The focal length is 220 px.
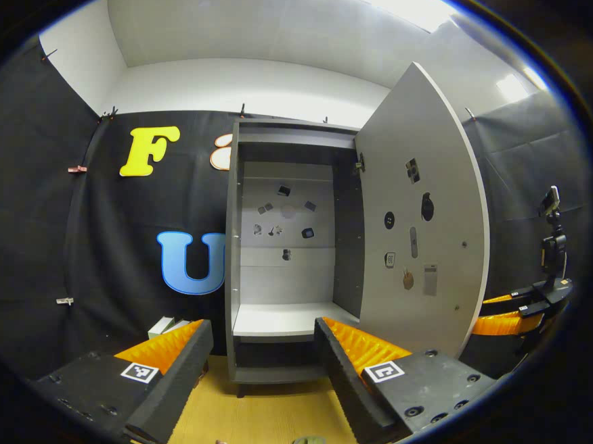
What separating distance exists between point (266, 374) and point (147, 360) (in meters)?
0.582

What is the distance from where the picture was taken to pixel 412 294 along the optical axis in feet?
1.175

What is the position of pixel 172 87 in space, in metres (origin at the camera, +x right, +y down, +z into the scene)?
(-0.806, -1.085, 1.047)

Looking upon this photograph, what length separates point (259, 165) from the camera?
82.0 cm

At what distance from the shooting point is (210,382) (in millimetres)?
497

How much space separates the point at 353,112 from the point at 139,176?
5.022ft

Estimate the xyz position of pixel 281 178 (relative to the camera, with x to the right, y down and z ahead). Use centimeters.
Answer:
(-5.6, -19.2, 82.7)

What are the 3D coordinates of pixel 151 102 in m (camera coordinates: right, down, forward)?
(-0.901, -0.911, 0.974)

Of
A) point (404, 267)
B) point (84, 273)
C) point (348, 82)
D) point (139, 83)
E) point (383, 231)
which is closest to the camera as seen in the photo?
point (404, 267)

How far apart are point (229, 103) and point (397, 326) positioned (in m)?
1.365

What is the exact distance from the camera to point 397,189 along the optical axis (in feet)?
1.427

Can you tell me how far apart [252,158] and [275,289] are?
21.68 inches

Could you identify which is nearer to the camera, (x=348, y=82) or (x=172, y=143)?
(x=172, y=143)

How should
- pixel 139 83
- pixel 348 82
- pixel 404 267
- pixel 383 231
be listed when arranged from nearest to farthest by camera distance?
pixel 404 267, pixel 383 231, pixel 139 83, pixel 348 82

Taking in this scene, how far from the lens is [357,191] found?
656 millimetres

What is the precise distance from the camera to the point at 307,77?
4.786ft

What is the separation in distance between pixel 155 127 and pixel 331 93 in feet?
4.426

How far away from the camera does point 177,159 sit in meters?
0.859

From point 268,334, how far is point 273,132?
621 millimetres

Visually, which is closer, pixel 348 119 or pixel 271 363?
pixel 271 363

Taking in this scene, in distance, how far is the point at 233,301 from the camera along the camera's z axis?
1.618 feet

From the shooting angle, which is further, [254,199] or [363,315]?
[254,199]

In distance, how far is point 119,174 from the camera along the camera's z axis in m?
0.741
